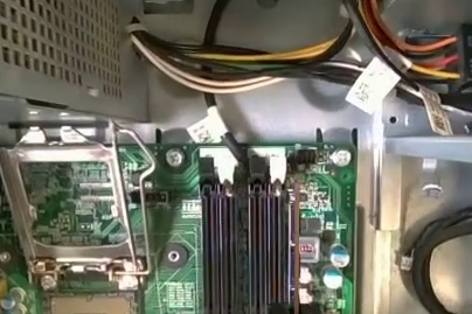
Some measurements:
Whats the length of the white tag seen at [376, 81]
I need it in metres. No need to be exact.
I make the white tag seen at [376, 81] about 0.02 metres.
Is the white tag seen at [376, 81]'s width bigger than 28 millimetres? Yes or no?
No
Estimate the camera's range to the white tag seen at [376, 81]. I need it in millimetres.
Approximately 174 millimetres.
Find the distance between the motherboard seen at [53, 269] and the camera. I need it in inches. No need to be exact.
The motherboard seen at [53, 269] sits about 8 inches away.
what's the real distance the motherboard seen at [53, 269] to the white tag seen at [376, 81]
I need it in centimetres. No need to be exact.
Roughly 16 centimetres in a straight line.
